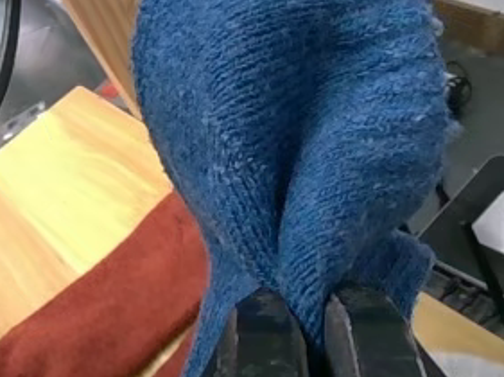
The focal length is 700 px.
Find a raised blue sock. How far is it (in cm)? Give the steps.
Position in the image: (286, 106)
Endpoints: (171, 179), (441, 161)
Apparent size = sqrt((441 - 171)^2 + (179 - 161)^2) = 271 px
Actual size ≈ 4.2 cm
Distance from the camera = focal length * actual size / apparent size = 700 * 4.2 / 271 = 10.8 cm
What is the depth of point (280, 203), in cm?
10.2
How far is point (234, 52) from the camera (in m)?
0.102
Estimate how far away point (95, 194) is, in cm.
44.8
